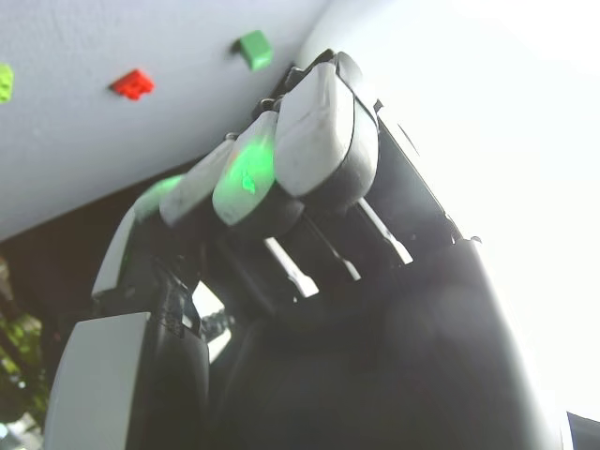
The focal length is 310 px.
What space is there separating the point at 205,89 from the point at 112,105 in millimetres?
149

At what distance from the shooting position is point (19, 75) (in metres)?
0.256

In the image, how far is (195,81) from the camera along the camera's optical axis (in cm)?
44.6

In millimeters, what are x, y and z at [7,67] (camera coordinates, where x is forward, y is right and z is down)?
(239, -252, -139)

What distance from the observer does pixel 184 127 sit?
565 millimetres

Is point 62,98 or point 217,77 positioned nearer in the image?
point 62,98

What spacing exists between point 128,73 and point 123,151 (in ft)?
0.673

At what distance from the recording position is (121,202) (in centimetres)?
66.9

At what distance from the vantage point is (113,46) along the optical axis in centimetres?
29.5

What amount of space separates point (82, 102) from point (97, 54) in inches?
2.96

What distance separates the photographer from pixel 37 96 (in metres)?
0.289

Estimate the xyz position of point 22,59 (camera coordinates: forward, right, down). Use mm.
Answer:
(244, -244, -148)

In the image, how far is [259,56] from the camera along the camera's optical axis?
0.428 metres

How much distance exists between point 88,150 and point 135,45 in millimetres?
205

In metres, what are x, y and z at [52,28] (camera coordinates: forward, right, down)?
(0.237, -0.212, -0.167)

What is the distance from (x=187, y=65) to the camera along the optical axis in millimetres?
397

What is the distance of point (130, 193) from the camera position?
67.7 cm

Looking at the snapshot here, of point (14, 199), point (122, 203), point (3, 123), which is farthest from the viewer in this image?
point (122, 203)

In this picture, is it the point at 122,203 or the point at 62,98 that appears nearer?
the point at 62,98

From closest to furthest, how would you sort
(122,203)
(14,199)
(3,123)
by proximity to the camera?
(3,123) → (14,199) → (122,203)

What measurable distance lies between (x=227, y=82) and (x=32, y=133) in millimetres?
277
